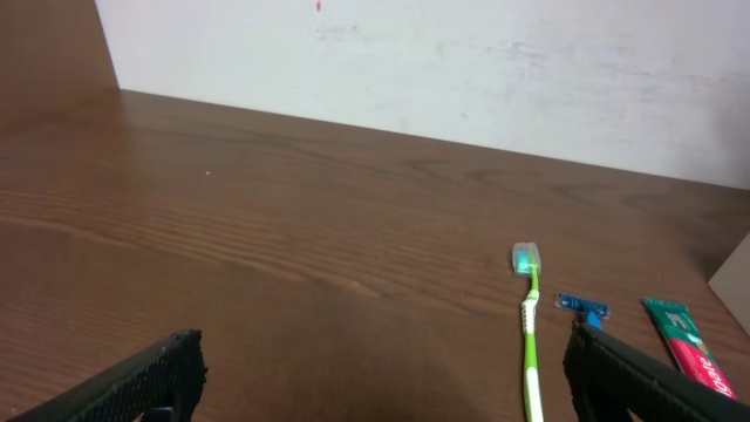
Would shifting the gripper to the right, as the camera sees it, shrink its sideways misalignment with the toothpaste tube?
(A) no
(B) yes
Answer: B
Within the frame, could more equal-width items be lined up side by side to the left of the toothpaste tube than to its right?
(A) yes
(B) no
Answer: A
